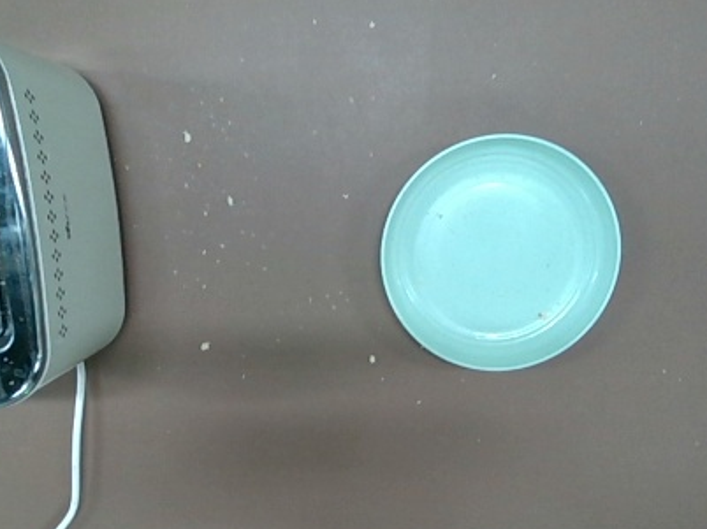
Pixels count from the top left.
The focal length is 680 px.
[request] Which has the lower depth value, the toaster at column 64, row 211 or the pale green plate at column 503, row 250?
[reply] the toaster
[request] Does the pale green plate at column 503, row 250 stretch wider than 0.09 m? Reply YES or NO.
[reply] YES
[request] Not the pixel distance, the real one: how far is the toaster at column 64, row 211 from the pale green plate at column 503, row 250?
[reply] about 0.353 m
